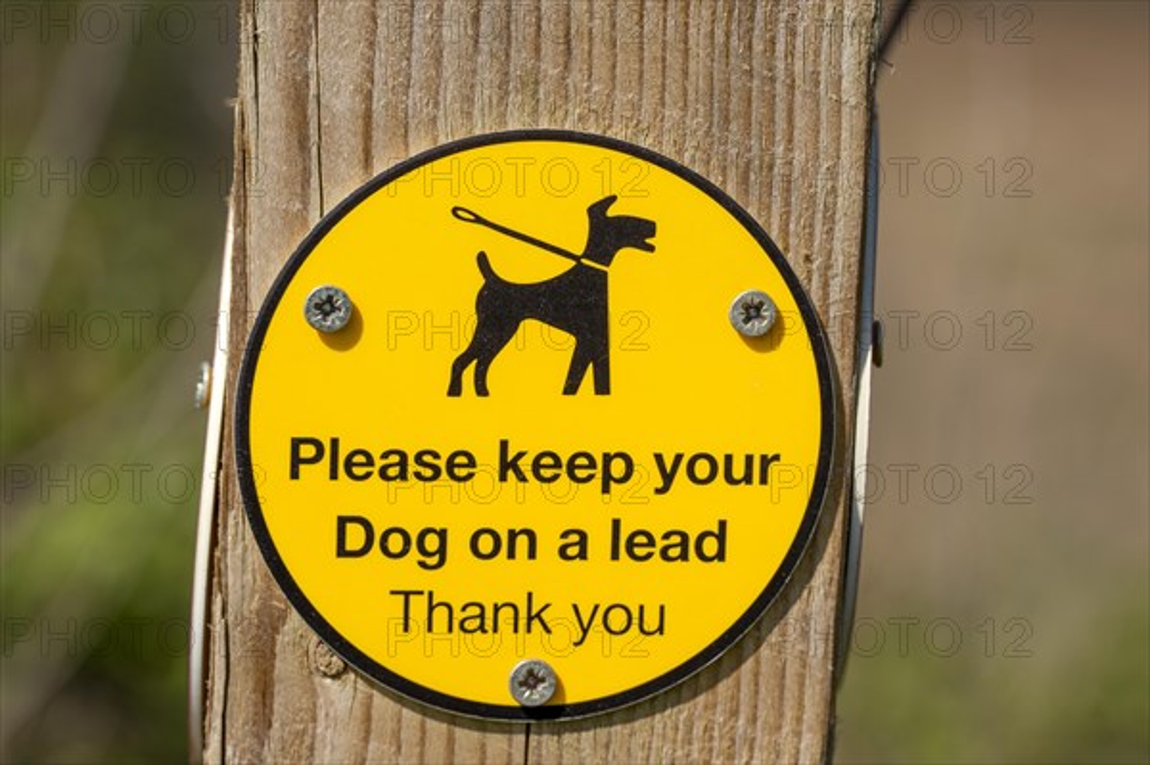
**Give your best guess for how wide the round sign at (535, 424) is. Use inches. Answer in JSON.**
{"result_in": 3.6}

